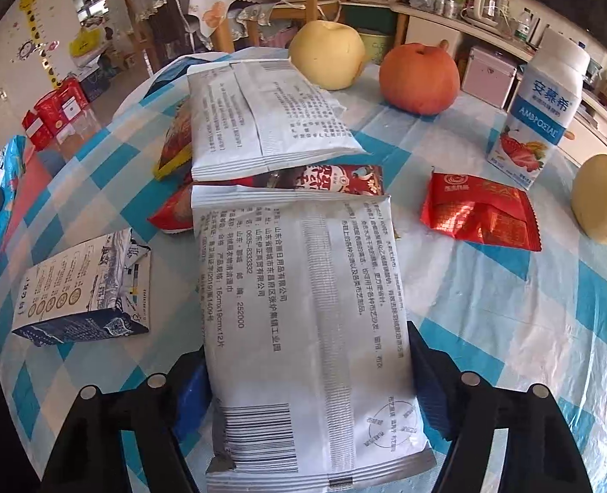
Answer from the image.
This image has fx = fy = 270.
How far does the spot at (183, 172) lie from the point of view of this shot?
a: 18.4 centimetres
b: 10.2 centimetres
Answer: a
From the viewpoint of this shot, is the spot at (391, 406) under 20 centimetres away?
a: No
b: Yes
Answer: b
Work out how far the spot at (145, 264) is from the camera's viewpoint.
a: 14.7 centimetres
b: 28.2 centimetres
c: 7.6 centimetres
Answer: a
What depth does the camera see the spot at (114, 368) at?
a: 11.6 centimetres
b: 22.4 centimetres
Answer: a
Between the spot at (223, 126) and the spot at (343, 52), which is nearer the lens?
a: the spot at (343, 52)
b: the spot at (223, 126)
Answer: b
